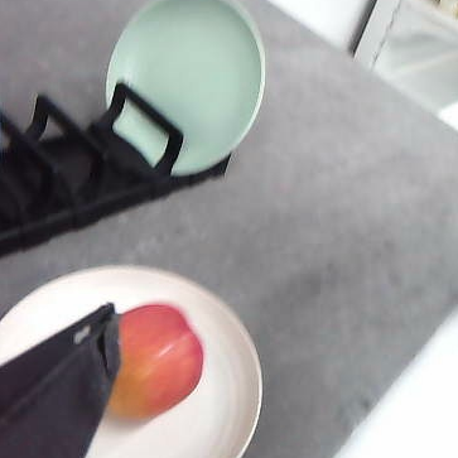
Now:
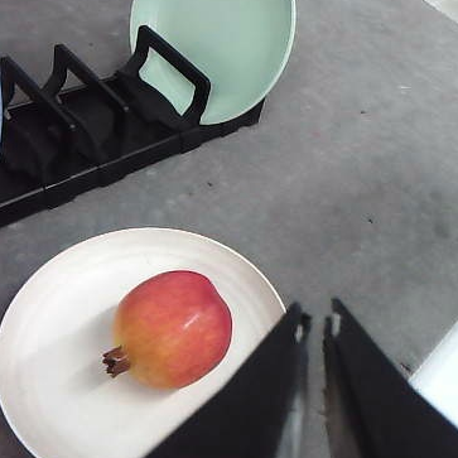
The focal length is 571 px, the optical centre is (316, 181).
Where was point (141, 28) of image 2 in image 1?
[118, 84]
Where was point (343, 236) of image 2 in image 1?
[305, 281]
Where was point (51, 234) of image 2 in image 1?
[25, 273]
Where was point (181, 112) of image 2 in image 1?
[152, 164]
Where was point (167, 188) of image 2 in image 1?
[138, 233]
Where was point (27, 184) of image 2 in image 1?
[3, 226]
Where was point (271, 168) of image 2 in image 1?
[237, 217]
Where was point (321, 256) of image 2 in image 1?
[284, 299]
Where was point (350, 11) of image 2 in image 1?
[308, 79]
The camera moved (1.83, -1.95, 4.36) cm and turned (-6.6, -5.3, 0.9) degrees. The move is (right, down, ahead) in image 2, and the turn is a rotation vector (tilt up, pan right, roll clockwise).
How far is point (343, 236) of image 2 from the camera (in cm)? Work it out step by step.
In image 1: (305, 281)
Lens distortion: small
With the camera's turn undone = (305, 281) rotated by (6.6, 5.3, -0.9) degrees = (359, 214)
Shift in y = 214 - 236 = -22 px
Pixels from centre = 214 - 181 = 33 px
Depth = (focal length * move down - pixels from centre * move ahead) / shift = (571 * (-1.95) - 33 * 4.36) / (-22) = (-1113.45 - 143.88) / (-22) = -1257.33 / (-22) = 57.2 cm
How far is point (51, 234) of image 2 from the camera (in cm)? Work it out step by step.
In image 1: (25, 273)
Lens distortion: small
With the camera's turn undone = (25, 273) rotated by (6.6, 5.3, -0.9) degrees = (93, 208)
Shift in x = 93 - 51 = 42 px
Pixels from centre = 93 - 316 = -223 px
Depth = (focal length * move right - pixels from centre * move ahead) / shift = (571 * 1.83 - (-223) * 4.36) / 42 = (1044.93 - (-972.28)) / 42 = 2017.21 / 42 = 48.0 cm
